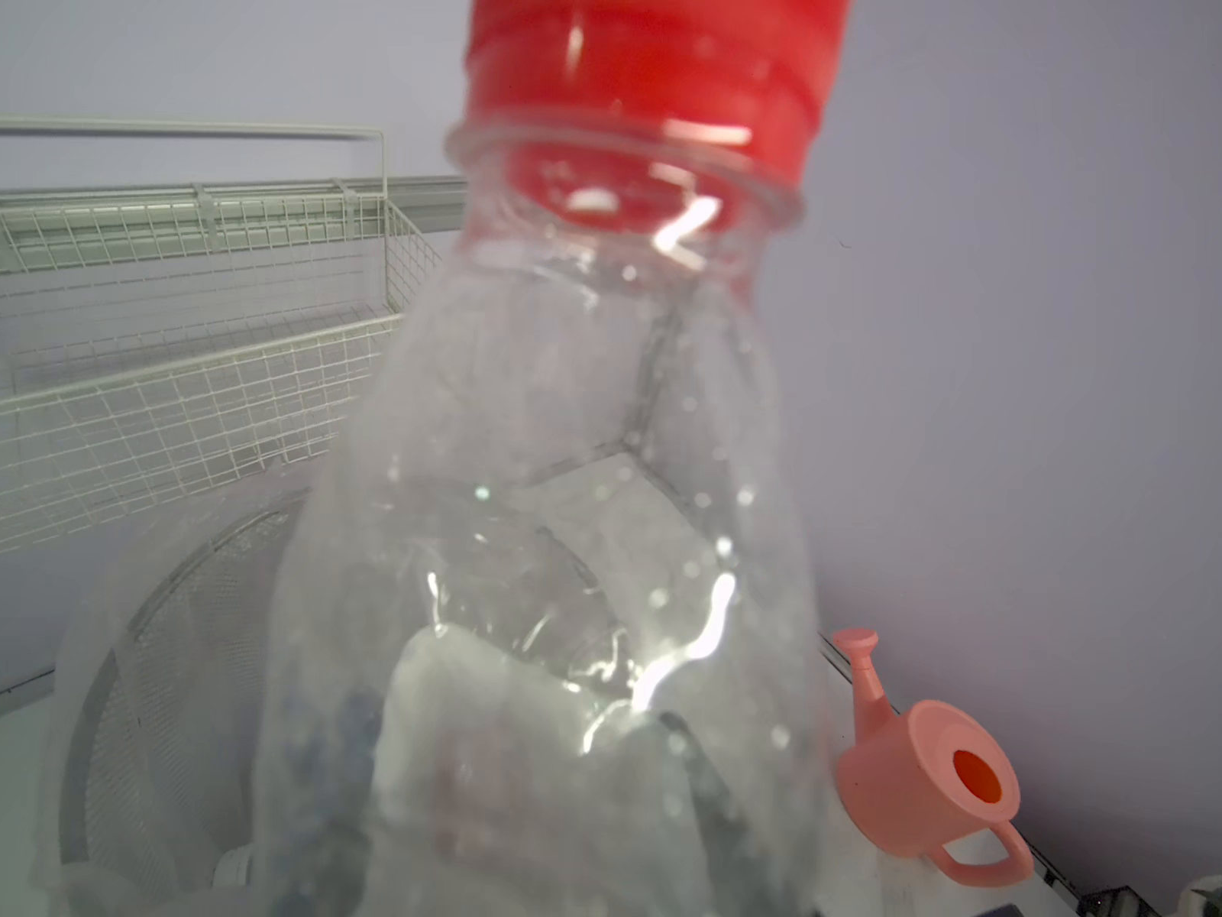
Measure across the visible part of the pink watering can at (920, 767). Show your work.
Real size: about 14.7 cm
Opposite edges: (864, 833), (967, 715)
Size in pixels = sqrt((967 - 864)^2 + (833 - 715)^2) = 157 px
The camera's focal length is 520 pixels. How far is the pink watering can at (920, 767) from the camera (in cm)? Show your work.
Depth = focal length * real size / size in pixels = 520 * 14.7 / 157 = 48.7 cm
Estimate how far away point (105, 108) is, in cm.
29.0
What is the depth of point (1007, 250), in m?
0.463
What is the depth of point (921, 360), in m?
0.539
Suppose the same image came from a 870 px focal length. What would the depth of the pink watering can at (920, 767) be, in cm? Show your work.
Depth = focal length * real size / size in pixels = 870 * 14.7 / 157 = 81.5 cm
